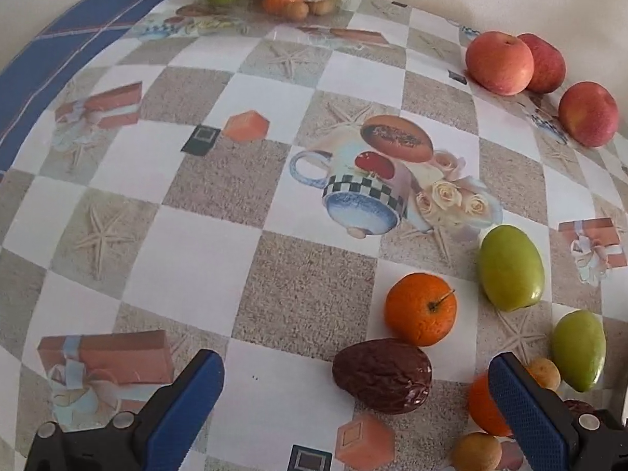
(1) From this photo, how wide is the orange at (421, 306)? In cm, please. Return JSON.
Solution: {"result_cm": 3.4}
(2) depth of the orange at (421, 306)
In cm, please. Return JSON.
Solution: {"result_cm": 14.3}
